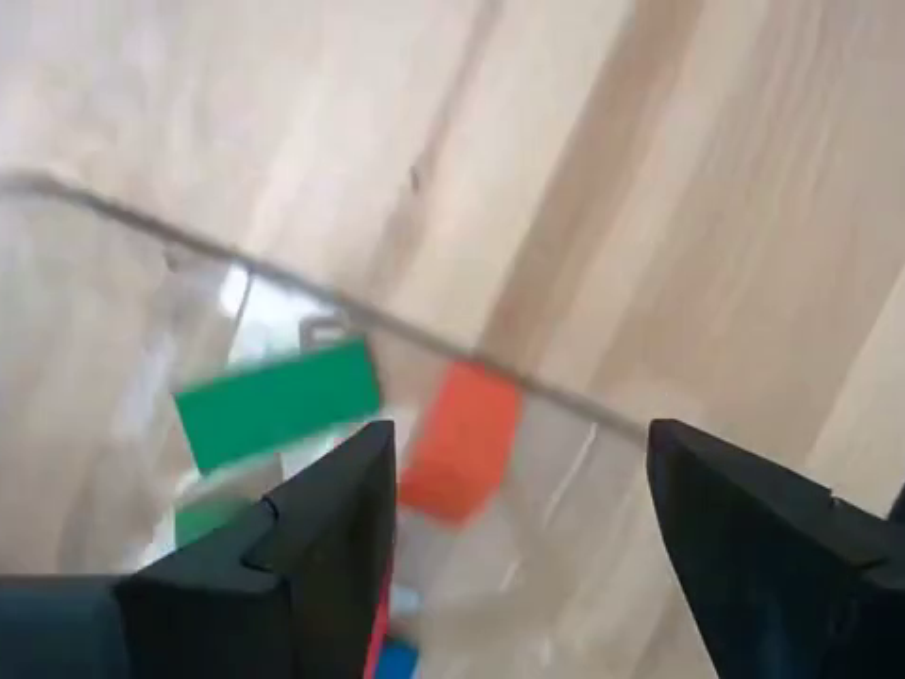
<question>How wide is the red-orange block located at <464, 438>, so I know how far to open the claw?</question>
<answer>3.1 centimeters</answer>
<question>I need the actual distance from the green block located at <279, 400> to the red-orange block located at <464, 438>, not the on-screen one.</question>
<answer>6.5 centimeters</answer>
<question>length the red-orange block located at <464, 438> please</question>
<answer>5.6 centimeters</answer>
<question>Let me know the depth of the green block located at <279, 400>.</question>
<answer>21.0 centimeters</answer>
